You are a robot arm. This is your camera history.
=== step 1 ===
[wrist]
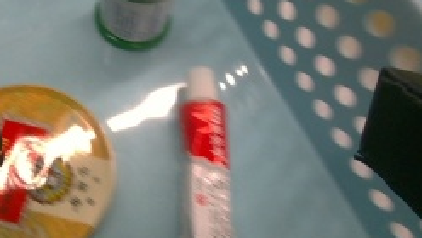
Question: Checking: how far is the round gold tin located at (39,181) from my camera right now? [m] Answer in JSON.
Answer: {"value_m": 0.130}

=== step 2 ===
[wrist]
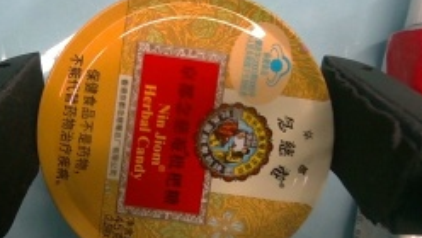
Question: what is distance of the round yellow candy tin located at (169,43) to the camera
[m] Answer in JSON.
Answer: {"value_m": 0.078}

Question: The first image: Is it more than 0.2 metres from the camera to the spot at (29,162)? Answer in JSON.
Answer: {"value": false}

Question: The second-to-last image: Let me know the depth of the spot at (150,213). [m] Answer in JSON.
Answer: {"value_m": 0.161}

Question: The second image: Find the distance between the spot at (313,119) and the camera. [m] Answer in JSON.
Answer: {"value_m": 0.084}

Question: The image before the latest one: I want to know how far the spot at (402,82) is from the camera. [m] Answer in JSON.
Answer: {"value_m": 0.083}

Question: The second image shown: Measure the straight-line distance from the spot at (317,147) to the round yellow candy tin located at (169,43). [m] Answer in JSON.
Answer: {"value_m": 0.039}

